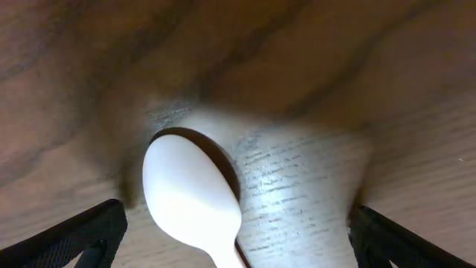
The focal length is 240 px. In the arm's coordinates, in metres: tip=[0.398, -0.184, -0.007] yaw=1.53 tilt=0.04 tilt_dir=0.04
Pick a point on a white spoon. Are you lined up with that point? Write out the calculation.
White spoon: at (192, 195)
Where the gripper would land: (235, 221)
Error right in the image ≈ -0.015 m
Error up in the image ≈ 0.015 m
Image right, in the arm's axes = (cos(yaw), sin(yaw)) = (cos(1.53), sin(1.53)) = (0.041, 0.999)
Image up, in the arm's axes = (-sin(yaw), cos(yaw)) = (-0.999, 0.041)
Move = error right × image right + error up × image up = -0.015 × (0.041, 0.999) + 0.015 × (-0.999, 0.041) = (-0.016, -0.014) m
Goal = tip + move = (0.398, -0.184) + (-0.016, -0.014) = (0.382, -0.198) m
Distance to move = √((-0.016)² + (-0.014)²) = 0.021 m
Lined up (within 0.02 m)? 0.021 ≥ 0.02, so no
